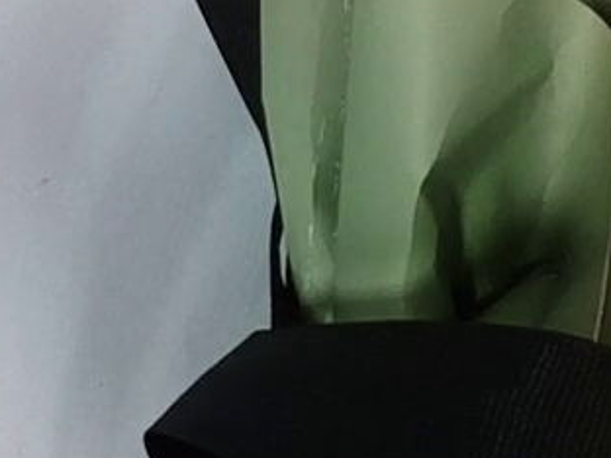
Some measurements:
Find the distance between the surface at (x=329, y=222) and the camera. Answer in mm.

110 mm.

How far is the surface at (x=308, y=294) from me, looking through this camera in mm?

115 mm.

What's the z-distance of the surface at (x=527, y=85) from the camera in mm?

89 mm.

